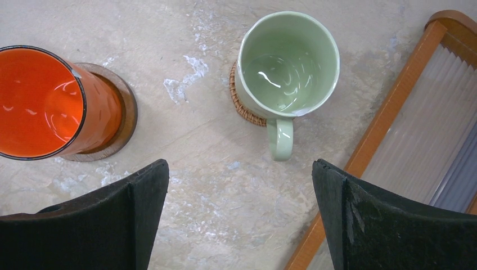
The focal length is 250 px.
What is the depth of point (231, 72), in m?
0.29
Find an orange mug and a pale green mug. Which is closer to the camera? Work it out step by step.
Orange mug: at (39, 101), depth ≈ 24.0 cm
Pale green mug: at (288, 62), depth ≈ 27.9 cm
Comparison: 24.0 < 27.9
Closer to the camera: orange mug
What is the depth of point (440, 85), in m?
0.32
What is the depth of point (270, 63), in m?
0.29
